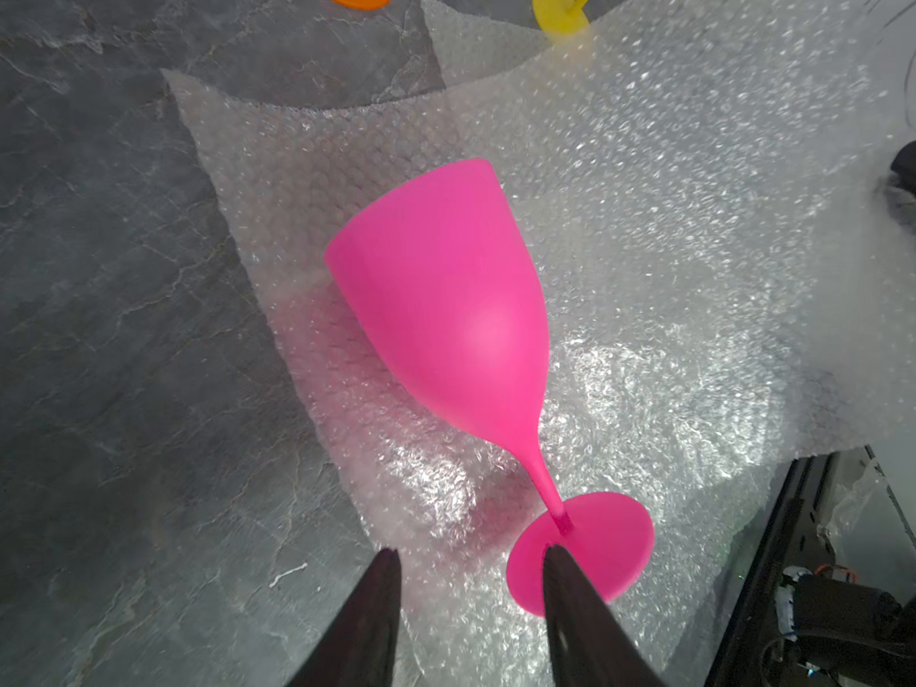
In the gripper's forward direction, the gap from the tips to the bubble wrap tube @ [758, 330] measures 15.8 centimeters.
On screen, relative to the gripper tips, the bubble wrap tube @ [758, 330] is higher.
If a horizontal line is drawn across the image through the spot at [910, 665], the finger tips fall above it.
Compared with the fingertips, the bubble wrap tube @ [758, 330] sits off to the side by 18.2 centimeters to the right.
